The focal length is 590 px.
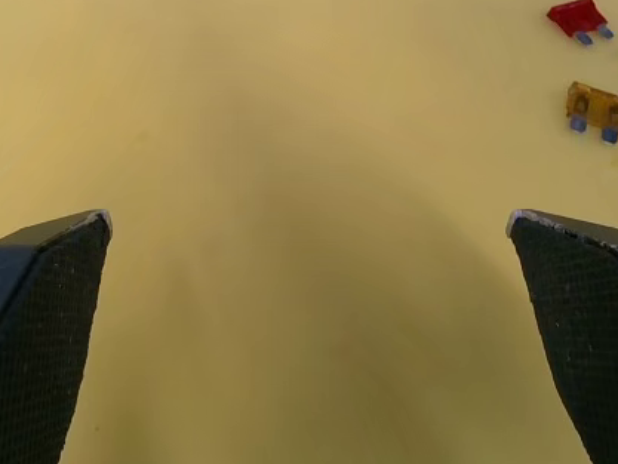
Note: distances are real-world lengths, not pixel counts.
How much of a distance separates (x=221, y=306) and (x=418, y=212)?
0.188ft

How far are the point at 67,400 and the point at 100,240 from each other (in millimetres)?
27

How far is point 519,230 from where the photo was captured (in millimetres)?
106

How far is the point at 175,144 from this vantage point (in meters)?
0.166

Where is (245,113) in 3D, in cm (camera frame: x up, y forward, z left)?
(3.6, 17.5, 2.0)

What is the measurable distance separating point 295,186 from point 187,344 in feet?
0.175

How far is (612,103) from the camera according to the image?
0.591ft

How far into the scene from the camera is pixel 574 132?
0.605 ft

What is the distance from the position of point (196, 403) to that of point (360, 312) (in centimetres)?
4.2

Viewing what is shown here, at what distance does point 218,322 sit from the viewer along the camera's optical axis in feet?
0.443

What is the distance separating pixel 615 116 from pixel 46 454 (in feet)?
0.579

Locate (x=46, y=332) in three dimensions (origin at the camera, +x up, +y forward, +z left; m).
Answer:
(-0.013, 0.072, 0.033)

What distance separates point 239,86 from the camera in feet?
0.592

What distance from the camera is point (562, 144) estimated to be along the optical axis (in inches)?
7.15

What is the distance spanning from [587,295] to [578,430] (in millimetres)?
19

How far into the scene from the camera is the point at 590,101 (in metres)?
0.183

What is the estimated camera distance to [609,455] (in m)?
0.080

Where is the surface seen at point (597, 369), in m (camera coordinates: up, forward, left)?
(-0.018, 0.082, -0.038)
